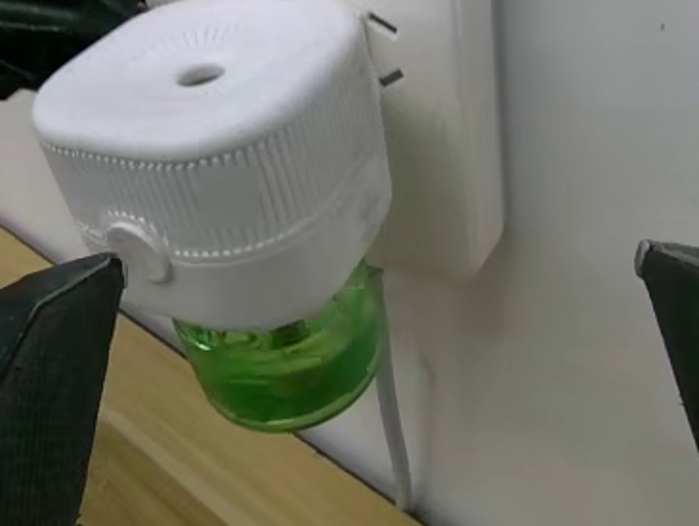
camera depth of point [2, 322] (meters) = 0.075
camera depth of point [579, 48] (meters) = 0.156
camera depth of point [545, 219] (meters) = 0.190
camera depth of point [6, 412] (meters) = 0.067
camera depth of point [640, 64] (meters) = 0.151
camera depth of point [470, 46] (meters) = 0.146
